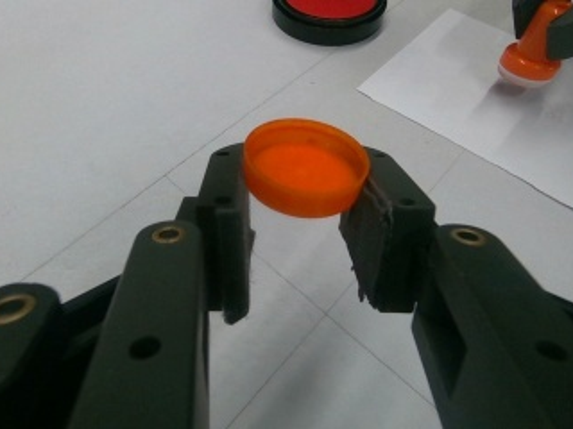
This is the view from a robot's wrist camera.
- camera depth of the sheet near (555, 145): 19.0 cm.
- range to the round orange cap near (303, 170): 9.7 cm.
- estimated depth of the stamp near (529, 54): 18.5 cm.
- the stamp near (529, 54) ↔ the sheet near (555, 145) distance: 4.5 cm.
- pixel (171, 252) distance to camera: 7.0 cm.
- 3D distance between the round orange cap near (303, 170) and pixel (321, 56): 14.6 cm.
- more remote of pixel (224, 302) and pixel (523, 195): Pixel (523, 195).
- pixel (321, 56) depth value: 22.0 cm.
